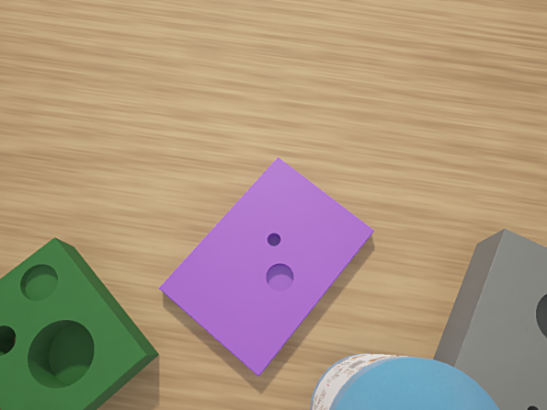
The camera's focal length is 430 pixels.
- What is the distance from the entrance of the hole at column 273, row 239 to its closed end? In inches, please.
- Approximately 0.3 inches
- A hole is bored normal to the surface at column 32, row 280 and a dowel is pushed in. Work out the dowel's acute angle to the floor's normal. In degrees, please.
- Approximately 1 deg
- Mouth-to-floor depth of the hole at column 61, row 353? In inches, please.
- Approximately 0.9 inches
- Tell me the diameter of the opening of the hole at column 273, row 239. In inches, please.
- Approximately 0.3 inches
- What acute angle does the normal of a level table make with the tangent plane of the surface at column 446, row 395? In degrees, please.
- Approximately 35 deg
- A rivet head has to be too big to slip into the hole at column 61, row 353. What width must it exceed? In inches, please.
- Approximately 1.4 inches
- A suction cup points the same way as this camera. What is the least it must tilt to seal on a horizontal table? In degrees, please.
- Approximately 19 deg
